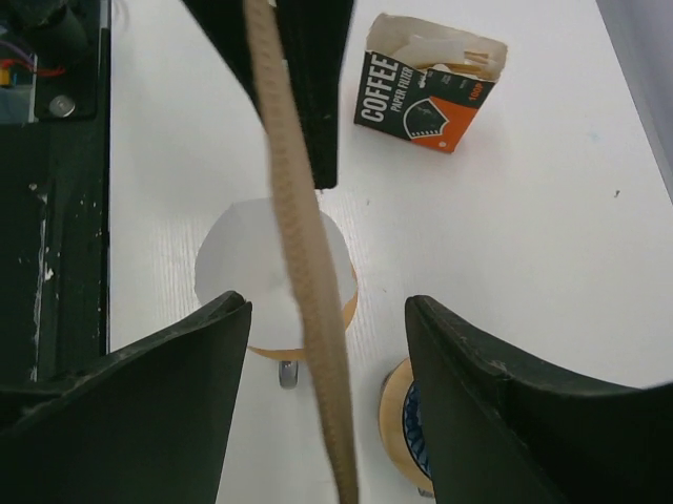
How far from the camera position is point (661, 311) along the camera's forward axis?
0.49 m

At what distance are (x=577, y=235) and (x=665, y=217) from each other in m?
0.12

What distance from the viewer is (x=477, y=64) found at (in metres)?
0.41

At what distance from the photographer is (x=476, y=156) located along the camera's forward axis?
52.5cm

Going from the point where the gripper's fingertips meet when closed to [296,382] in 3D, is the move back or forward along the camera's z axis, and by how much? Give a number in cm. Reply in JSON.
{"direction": "forward", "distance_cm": 28.4}

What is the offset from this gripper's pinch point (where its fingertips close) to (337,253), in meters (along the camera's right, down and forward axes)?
(0.005, -0.015, 0.136)

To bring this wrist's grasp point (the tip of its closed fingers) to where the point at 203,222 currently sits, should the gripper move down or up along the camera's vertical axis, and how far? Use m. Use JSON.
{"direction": "up", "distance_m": 0.049}

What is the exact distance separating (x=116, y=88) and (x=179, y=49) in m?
0.10

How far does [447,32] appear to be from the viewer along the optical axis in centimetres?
41.5

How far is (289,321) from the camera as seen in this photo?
277mm

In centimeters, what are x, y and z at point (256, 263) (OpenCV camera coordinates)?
(-5.3, 1.0, 28.3)

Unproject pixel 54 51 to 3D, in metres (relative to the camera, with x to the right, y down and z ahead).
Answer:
(-0.331, -0.233, 0.483)

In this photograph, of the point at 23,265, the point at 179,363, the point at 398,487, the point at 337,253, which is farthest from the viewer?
the point at 23,265

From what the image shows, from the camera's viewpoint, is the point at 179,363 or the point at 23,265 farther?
the point at 23,265

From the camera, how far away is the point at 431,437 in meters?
0.11

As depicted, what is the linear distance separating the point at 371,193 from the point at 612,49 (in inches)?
16.81

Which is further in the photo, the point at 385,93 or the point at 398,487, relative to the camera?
the point at 385,93

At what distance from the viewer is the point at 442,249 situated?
1.601 ft

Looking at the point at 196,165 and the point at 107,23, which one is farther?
the point at 107,23

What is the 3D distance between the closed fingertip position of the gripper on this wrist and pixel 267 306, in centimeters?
13.7

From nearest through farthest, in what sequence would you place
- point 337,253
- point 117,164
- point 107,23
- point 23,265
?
point 337,253, point 23,265, point 117,164, point 107,23

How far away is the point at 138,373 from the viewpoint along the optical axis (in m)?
0.07

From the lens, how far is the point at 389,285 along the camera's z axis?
1.550 ft

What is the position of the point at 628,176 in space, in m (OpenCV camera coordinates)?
(0.384, -0.094, 0.533)

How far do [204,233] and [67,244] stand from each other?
0.497 ft

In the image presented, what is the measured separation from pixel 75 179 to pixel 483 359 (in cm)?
52.8

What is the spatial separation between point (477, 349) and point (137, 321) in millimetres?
433
